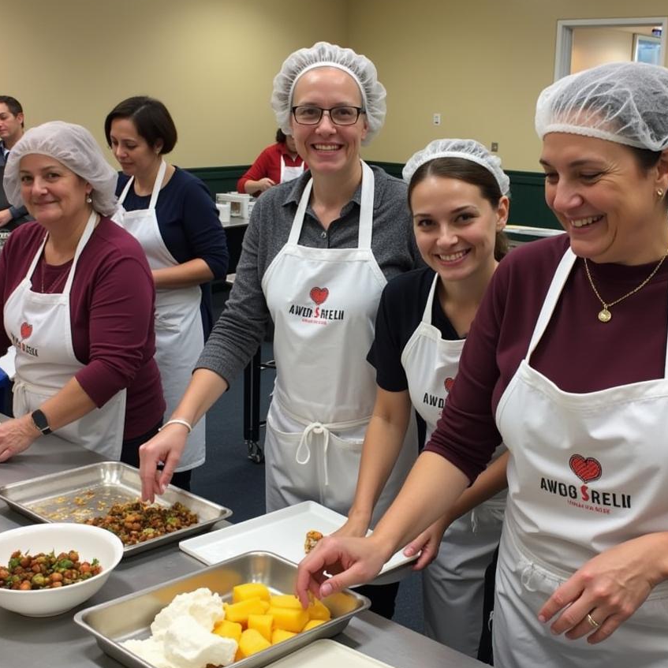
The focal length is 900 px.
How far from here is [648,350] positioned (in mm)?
1303

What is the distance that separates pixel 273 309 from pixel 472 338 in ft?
2.25

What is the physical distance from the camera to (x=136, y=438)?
2.36 metres

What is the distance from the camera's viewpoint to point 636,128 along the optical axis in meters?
1.24

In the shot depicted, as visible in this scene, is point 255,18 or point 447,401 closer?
point 447,401

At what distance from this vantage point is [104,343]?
2.15m

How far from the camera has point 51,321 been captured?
2.22 m

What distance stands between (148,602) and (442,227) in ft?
2.83

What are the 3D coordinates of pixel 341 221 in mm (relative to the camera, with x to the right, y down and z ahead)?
(17, -260, 2072)

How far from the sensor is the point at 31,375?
7.59 ft

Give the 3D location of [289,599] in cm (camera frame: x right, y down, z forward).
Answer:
(-7, 41, 140)

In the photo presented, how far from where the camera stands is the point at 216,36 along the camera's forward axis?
26.5 feet

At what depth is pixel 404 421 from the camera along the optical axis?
1921 millimetres

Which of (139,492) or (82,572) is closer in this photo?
(82,572)

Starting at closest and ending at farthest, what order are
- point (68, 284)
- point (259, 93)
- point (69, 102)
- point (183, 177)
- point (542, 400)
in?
point (542, 400) < point (68, 284) < point (183, 177) < point (69, 102) < point (259, 93)

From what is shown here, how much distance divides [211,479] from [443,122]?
547 centimetres

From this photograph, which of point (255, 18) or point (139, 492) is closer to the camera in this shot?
point (139, 492)

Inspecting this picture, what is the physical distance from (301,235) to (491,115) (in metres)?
6.60

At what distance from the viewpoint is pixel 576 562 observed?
1.41 metres

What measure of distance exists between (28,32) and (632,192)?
6.50 meters

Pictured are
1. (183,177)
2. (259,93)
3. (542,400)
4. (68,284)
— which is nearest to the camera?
(542,400)

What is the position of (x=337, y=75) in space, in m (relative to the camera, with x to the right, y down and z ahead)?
(0.01, -0.58, 1.99)

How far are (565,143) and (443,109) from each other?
7659 mm
